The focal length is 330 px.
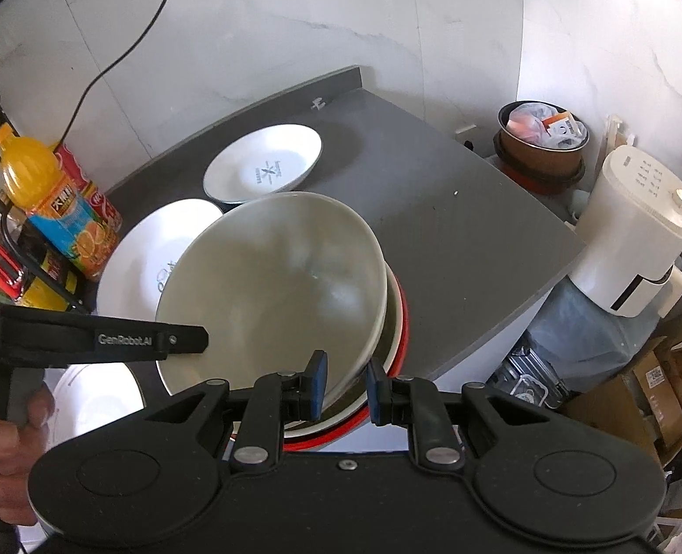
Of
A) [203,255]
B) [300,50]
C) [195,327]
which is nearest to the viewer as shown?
[195,327]

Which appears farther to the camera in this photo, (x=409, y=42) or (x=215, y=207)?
(x=409, y=42)

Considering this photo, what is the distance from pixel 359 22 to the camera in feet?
1.57

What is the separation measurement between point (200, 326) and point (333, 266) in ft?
0.30

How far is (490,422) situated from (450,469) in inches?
0.79

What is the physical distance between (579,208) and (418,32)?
0.53 m

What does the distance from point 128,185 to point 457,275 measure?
21.75 inches

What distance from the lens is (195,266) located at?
202 millimetres

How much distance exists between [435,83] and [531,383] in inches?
32.19

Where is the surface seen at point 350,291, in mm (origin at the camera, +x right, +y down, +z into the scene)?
(6, 9, 191)

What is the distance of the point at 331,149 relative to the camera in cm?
46.3

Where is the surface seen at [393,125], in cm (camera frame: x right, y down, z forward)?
(8.3, -24.3, 47.7)

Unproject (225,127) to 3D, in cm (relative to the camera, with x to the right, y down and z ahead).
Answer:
(-20.6, -26.7, 50.9)

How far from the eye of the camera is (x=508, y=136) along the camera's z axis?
2.077 ft

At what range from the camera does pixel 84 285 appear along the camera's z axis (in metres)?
0.41

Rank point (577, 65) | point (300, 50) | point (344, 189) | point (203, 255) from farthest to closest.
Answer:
1. point (577, 65)
2. point (300, 50)
3. point (344, 189)
4. point (203, 255)

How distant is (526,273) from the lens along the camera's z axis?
295 millimetres

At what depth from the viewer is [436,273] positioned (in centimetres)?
31.5

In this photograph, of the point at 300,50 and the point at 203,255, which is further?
the point at 300,50

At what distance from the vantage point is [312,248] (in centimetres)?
20.3

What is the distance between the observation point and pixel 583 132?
1.826 ft

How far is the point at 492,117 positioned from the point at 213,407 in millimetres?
1055

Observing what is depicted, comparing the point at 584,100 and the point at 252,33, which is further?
the point at 584,100
